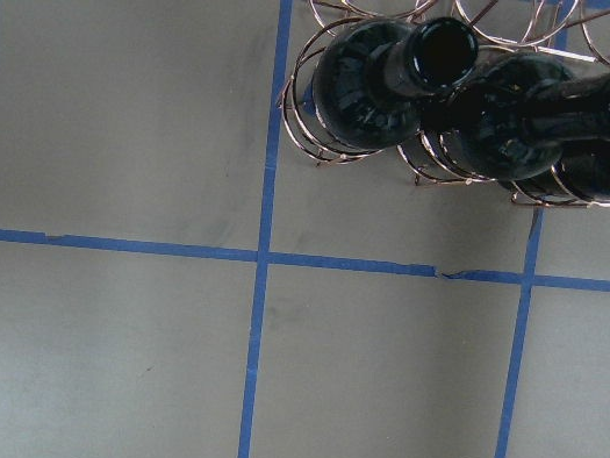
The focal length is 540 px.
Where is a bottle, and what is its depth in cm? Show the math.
Position in the image: (512, 115)
Edges: (526, 54), (526, 177)
Size in pixels = 177 - 54 = 123 px
Physical size ≈ 6.8 cm
Distance = focal length · physical size / size in pixels = 540 · 6.8 / 123 = 29.9 cm
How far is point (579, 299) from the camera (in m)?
0.48
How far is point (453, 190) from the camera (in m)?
0.47
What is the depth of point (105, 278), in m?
0.47
